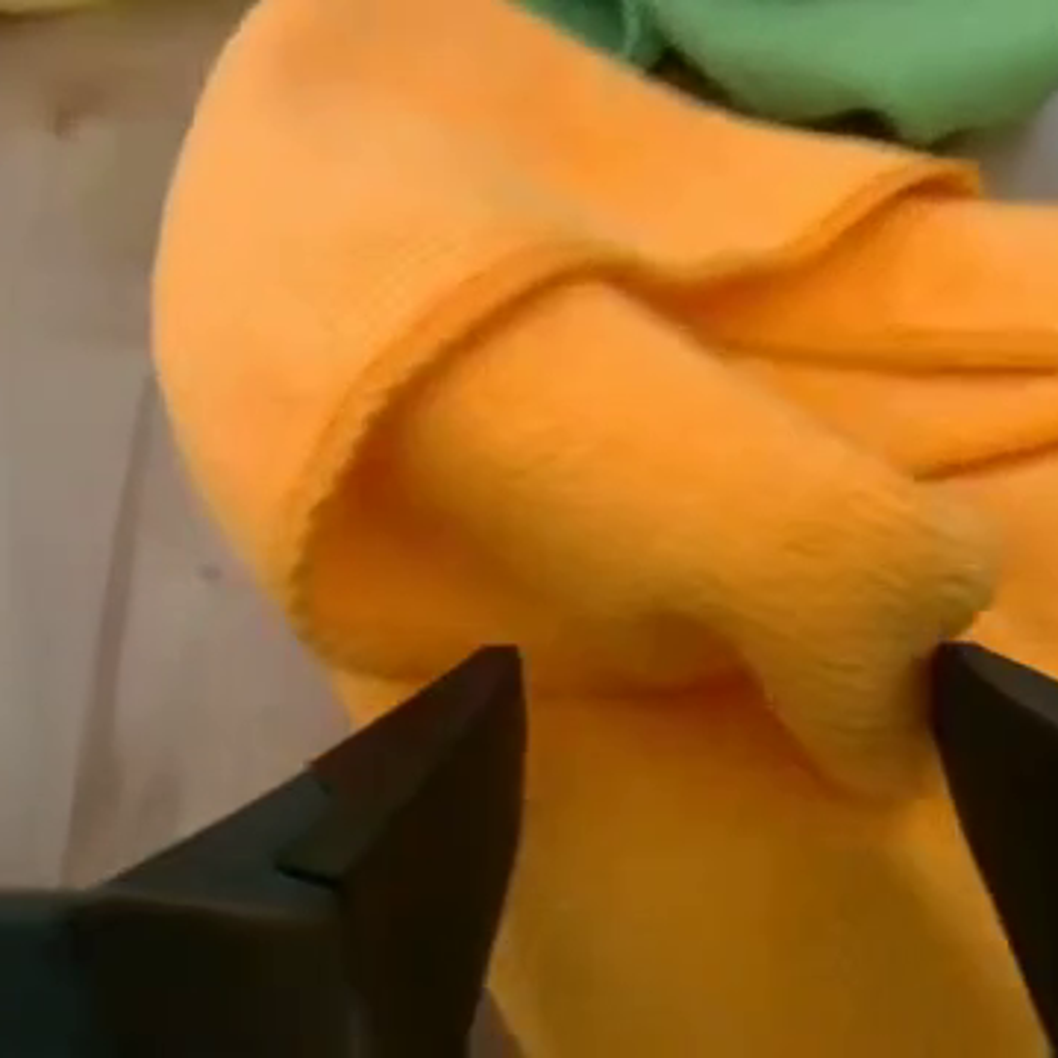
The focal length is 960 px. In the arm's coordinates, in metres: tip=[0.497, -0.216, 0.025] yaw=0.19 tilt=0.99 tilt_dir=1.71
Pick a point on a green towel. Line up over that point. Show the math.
Green towel: at (941, 63)
Where the gripper would land: (727, 705)
Error right in the picture ≈ 0.052 m
Error up in the picture ≈ 0.142 m
Picture right, in the arm's axes = (cos(yaw), sin(yaw)) = (cos(0.19), sin(0.19)) = (0.982, 0.189)
Picture up, in the arm's axes = (-sin(yaw), cos(yaw)) = (-0.189, 0.982)
Move = error right · picture right + error up · picture up = 0.052 · (0.982, 0.189) + 0.142 · (-0.189, 0.982) = (0.024, 0.149) m
Target = tip + move = (0.497, -0.216) + (0.024, 0.149) = (0.521, -0.067) m
Distance to move = √(0.024² + 0.149²) = 0.151 m
Lined up to begin with (within 0.02 m)? 0.151 ≥ 0.02, so no
